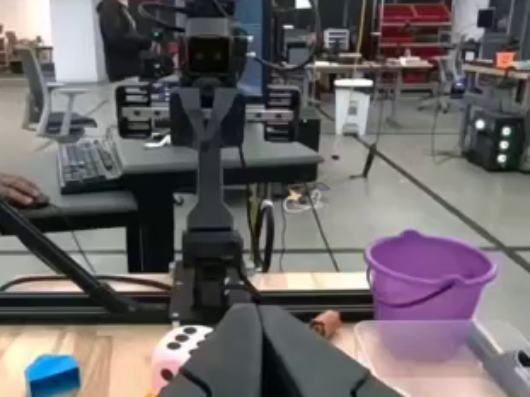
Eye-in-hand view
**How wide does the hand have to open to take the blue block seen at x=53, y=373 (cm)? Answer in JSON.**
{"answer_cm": 6.2}

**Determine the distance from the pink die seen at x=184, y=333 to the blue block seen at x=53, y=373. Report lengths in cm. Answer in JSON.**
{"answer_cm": 16.8}

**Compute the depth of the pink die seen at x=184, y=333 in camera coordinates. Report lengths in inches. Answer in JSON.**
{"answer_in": 26.8}

